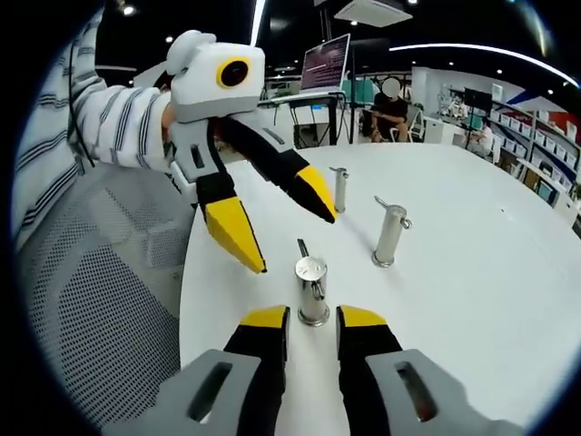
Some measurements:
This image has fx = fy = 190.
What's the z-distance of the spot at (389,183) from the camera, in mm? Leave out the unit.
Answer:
344
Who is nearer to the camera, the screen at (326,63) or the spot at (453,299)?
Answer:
spot at (453,299)
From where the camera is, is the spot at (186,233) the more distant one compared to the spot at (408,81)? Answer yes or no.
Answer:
No
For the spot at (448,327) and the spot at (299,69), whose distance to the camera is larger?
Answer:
spot at (299,69)
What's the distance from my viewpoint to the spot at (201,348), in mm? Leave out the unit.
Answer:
121
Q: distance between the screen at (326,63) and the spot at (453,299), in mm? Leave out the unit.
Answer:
805
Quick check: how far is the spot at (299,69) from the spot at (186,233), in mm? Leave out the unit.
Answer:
5899
